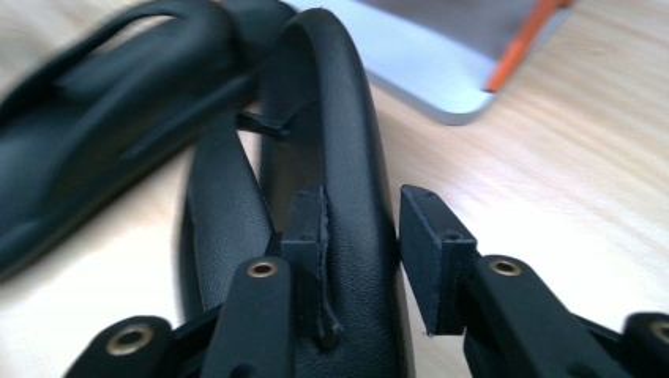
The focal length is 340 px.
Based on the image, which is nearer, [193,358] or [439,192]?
[193,358]

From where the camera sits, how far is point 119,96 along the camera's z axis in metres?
0.196

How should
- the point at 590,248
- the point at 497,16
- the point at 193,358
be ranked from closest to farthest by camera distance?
the point at 193,358
the point at 590,248
the point at 497,16

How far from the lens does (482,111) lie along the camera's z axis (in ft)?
0.750

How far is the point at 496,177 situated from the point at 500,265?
15.3 centimetres

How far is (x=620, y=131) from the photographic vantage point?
21.6cm

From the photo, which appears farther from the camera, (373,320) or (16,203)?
(16,203)

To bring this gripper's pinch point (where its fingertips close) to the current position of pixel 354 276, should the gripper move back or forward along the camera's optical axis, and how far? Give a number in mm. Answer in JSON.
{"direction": "back", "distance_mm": 27}

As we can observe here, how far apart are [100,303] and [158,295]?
0.109ft

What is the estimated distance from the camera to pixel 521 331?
53mm

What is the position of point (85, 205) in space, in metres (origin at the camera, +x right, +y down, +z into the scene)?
(-0.147, 0.009, 0.202)

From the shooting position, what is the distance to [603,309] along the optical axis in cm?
17.0

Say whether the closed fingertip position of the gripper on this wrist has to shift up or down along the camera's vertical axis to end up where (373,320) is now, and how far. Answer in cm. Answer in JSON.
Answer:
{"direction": "down", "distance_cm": 2.2}

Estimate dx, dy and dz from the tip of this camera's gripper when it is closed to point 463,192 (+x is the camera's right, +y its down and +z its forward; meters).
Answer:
(0.069, -0.006, 0.092)

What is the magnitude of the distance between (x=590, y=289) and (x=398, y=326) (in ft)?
0.494

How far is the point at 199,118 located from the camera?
0.734 feet

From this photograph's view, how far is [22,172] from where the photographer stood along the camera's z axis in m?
0.210

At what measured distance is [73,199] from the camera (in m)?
0.196

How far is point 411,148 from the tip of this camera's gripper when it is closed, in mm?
122

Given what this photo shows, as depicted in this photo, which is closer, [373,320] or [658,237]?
[373,320]

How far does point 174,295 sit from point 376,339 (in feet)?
0.489

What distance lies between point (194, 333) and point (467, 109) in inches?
8.23

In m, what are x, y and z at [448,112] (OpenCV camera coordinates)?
(0.075, -0.050, 0.221)

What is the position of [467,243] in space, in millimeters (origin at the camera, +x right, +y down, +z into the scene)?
(28, 11, 71)

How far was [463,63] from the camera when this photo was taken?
0.244m

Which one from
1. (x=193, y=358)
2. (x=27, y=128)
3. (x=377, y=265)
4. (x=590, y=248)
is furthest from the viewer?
(x=27, y=128)
